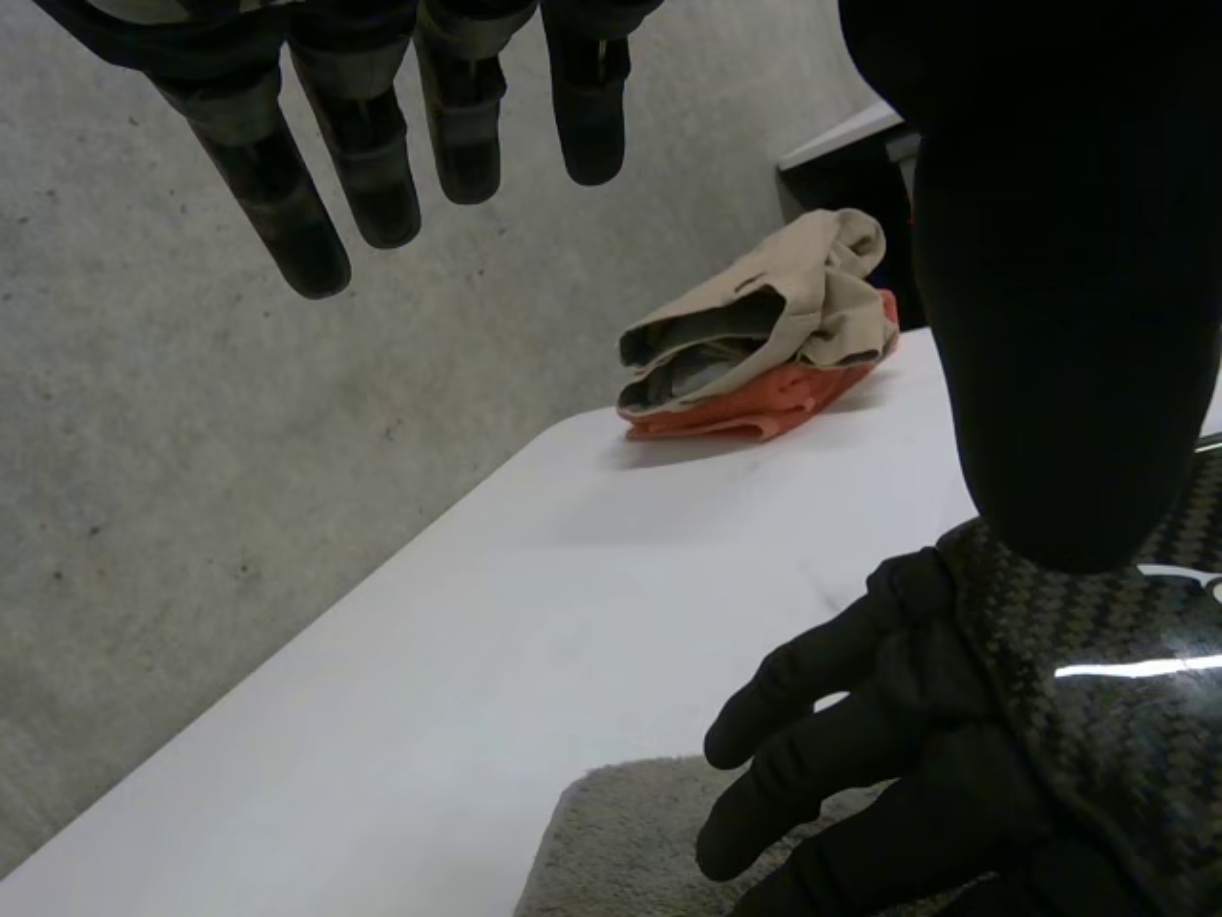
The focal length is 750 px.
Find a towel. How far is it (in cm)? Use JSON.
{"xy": [795, 300], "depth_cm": 52.5}
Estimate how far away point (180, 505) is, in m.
0.615
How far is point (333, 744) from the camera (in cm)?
46.2
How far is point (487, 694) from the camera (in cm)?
43.6
